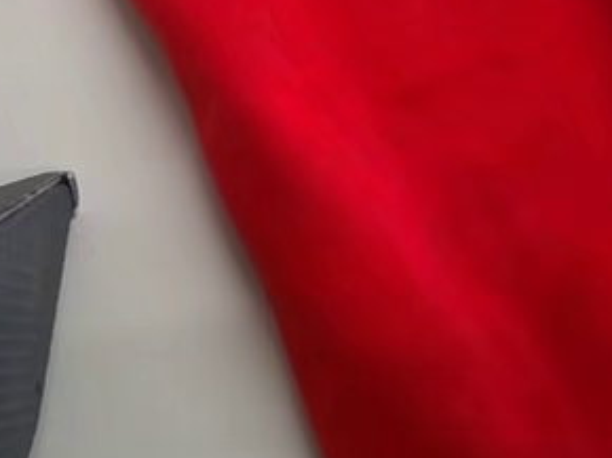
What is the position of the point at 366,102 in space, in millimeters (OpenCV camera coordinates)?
(8, -17, 113)

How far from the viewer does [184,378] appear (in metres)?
0.10

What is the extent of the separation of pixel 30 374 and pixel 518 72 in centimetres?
7.9

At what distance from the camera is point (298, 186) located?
9.9cm

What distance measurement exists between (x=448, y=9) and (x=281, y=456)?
0.07 meters

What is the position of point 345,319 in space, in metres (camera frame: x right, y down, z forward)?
(0.004, 0.010, 0.095)

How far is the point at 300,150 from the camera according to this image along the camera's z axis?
0.332 feet

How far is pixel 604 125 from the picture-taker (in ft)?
0.40

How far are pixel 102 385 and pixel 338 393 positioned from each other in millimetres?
29

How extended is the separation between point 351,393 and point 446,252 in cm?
2.2

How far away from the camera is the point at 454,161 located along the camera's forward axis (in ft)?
0.37

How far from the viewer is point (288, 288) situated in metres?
0.10

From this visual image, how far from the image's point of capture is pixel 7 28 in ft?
0.38

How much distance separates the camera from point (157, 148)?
11.6 cm

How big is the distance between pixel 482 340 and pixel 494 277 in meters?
0.01

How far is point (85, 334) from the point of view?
10.2cm

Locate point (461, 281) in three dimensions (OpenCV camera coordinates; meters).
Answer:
(0.019, 0.006, 0.103)

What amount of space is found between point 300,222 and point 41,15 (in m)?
0.05
